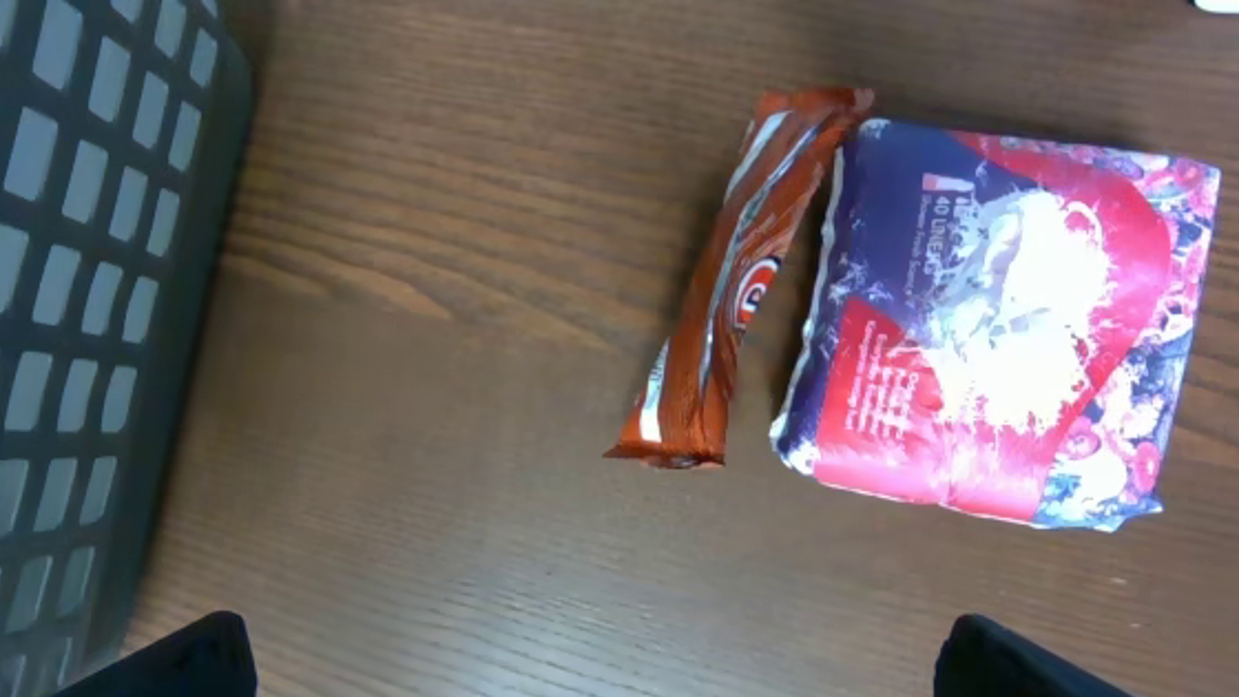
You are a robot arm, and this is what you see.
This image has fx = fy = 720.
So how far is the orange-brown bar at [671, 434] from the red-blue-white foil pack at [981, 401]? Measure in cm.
10.5 cm
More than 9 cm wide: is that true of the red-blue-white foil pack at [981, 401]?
yes
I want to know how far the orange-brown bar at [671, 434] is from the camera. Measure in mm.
268 mm
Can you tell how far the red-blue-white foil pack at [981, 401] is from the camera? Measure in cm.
23.9 cm
